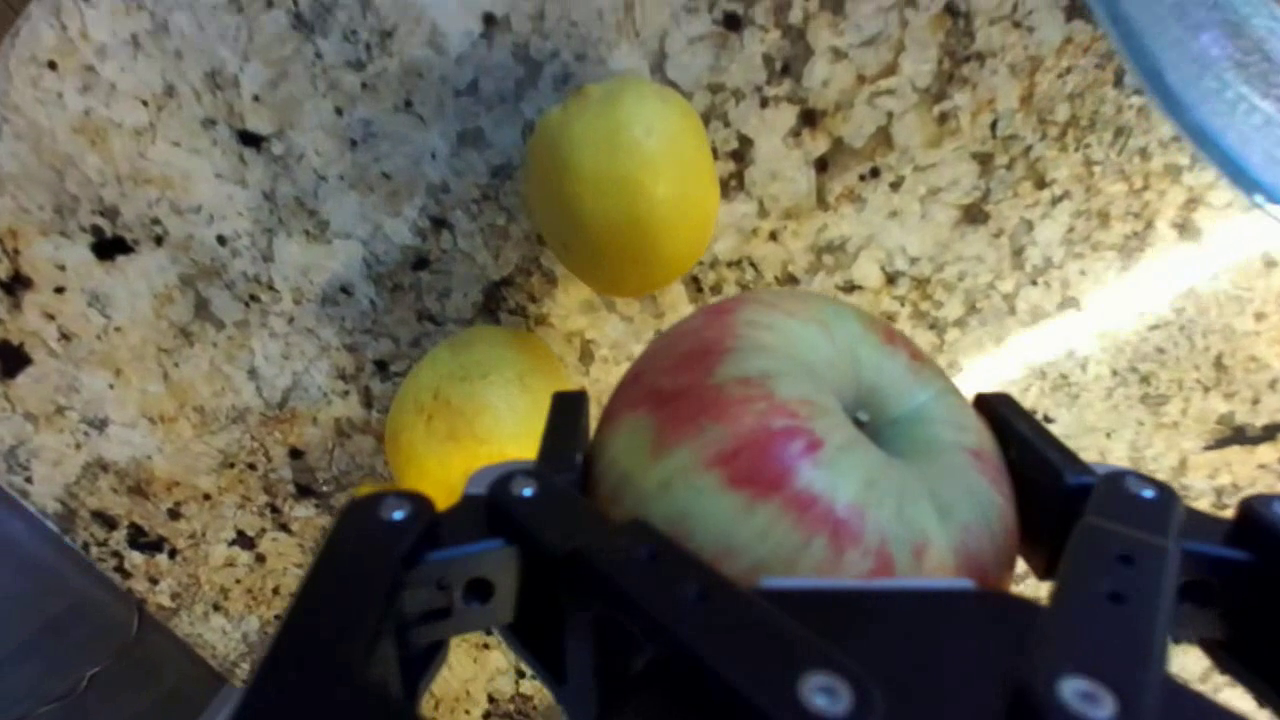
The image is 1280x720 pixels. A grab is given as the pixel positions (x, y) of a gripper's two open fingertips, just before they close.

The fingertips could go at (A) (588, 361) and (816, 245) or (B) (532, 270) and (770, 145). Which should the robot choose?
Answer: B

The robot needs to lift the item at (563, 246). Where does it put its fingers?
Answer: [[514, 94], [734, 264]]

